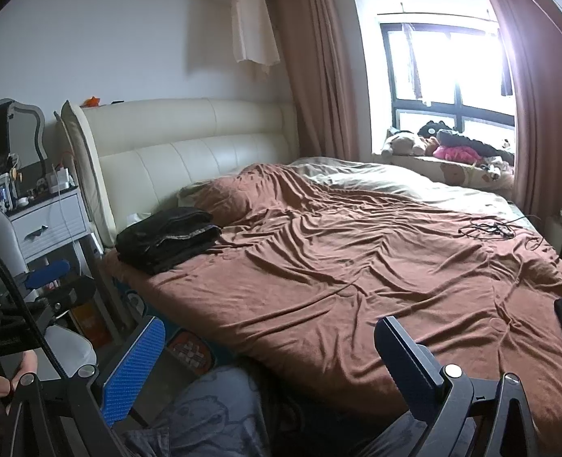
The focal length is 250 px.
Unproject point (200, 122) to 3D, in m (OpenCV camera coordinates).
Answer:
(-0.461, -0.625, 1.320)

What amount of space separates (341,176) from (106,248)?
1.307m

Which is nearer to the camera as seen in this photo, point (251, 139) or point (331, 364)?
point (331, 364)

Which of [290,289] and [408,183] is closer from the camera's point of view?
[290,289]

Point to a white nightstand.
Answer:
(49, 224)

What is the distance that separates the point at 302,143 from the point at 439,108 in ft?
5.191

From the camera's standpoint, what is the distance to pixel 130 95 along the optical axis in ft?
3.392

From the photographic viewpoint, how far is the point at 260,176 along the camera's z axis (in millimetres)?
1283

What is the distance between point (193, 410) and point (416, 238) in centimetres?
80.1

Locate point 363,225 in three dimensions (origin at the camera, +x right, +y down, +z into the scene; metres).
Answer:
(0.309, -0.013, 0.907)

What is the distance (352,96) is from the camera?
1.751m

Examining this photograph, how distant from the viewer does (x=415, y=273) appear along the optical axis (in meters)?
0.596

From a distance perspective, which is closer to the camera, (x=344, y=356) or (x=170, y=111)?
(x=344, y=356)

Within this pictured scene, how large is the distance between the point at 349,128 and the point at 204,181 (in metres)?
1.265

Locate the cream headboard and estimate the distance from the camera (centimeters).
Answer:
(191, 151), 127.7 centimeters

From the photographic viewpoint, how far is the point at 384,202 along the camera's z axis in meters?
1.148

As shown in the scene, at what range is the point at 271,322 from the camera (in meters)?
0.467

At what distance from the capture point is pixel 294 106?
6.534 ft

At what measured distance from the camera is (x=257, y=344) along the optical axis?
16.57 inches
